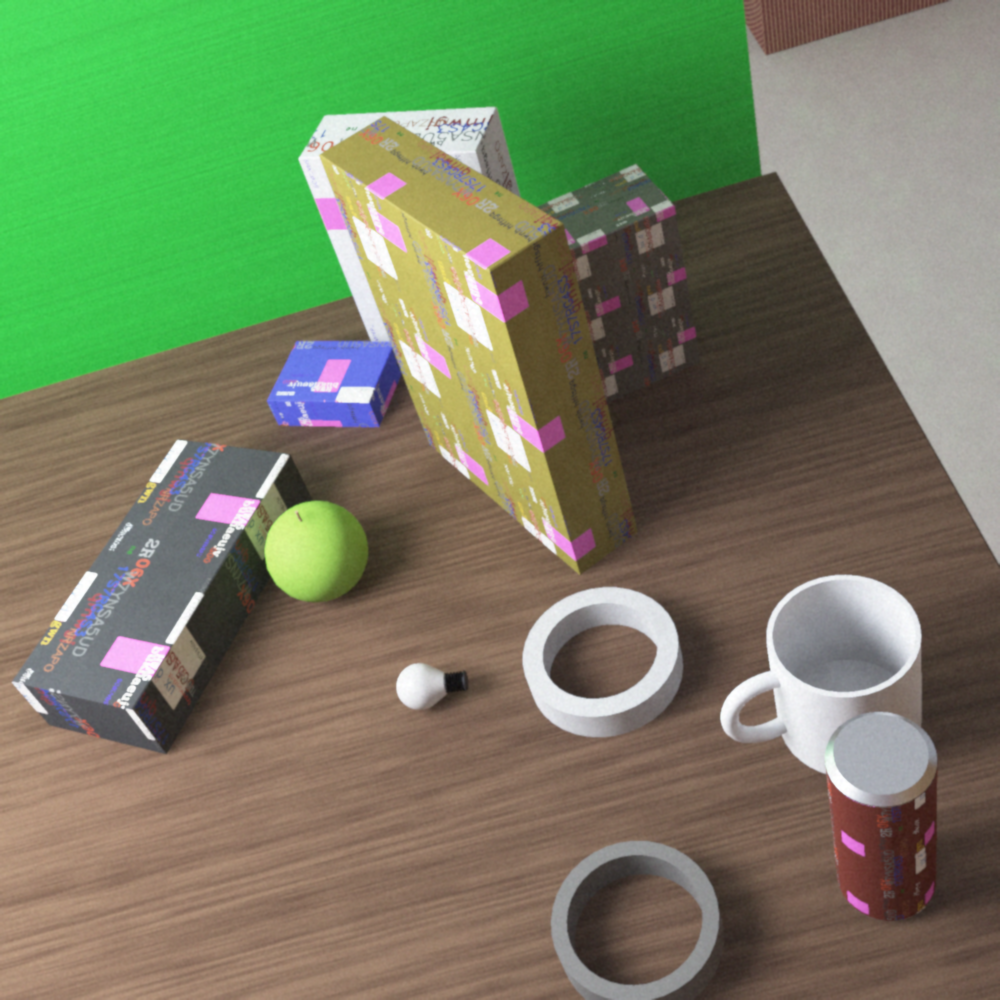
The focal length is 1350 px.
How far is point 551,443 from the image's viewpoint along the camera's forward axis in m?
0.86

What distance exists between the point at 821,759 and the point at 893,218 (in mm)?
1818

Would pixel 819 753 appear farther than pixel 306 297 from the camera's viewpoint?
No

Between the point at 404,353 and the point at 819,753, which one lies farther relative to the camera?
the point at 404,353

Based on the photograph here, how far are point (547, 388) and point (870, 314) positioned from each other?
5.136ft

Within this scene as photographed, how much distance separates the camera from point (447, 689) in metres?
0.89

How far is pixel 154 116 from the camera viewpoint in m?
1.19

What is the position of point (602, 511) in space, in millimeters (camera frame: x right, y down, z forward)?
(71, 8, 928)

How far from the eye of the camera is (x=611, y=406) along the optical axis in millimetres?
1058

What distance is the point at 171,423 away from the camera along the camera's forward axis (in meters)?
1.17

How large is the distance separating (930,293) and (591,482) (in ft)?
5.07

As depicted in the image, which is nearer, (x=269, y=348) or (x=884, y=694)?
(x=884, y=694)

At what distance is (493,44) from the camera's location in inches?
46.86

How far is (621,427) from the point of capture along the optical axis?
104.0 cm

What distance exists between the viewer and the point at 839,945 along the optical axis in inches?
28.95

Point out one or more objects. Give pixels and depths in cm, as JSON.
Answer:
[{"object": "box", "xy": [487, 335], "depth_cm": 81.8}]

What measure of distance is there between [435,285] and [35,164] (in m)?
0.54

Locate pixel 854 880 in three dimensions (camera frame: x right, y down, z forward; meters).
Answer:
(0.188, 0.202, 0.716)
